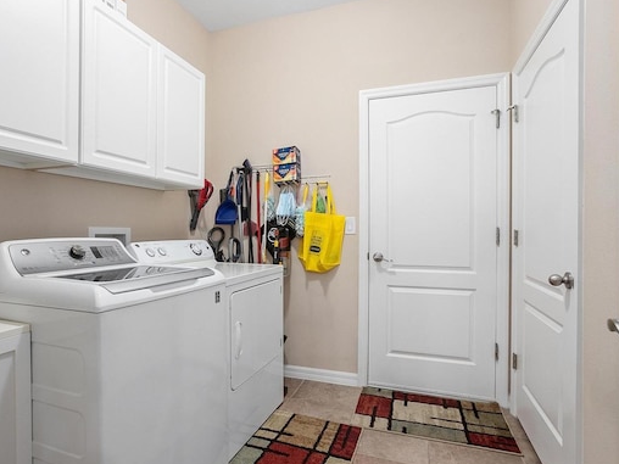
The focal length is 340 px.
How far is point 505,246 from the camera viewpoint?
7.48ft

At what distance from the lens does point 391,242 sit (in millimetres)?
2492

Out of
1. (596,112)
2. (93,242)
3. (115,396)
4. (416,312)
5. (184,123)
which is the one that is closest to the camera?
(115,396)

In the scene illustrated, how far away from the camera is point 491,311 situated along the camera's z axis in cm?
233

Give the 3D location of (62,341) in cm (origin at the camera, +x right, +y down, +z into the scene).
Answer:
(-79, 35, 105)

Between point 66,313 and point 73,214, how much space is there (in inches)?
35.5

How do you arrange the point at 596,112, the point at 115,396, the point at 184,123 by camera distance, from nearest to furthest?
1. the point at 115,396
2. the point at 596,112
3. the point at 184,123

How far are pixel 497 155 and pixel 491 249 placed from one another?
1.99 ft

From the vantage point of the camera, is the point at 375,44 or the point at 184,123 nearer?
the point at 184,123

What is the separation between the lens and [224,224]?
2804 millimetres

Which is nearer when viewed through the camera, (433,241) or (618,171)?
(618,171)

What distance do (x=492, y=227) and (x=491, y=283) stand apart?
1.21 ft

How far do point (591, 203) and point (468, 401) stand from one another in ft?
5.41

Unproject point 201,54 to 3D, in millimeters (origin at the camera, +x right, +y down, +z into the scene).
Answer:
(-904, -1483, 2838)

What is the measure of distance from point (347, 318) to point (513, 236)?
1.22 metres

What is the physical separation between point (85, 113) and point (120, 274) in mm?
710

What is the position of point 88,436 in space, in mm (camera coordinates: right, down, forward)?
(-677, 626, 1015)

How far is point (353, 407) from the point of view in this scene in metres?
2.26

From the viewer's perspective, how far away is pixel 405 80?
97.9 inches

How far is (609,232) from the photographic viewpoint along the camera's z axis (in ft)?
3.73

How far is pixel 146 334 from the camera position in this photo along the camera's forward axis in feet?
3.81

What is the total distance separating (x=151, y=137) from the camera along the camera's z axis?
1806 mm
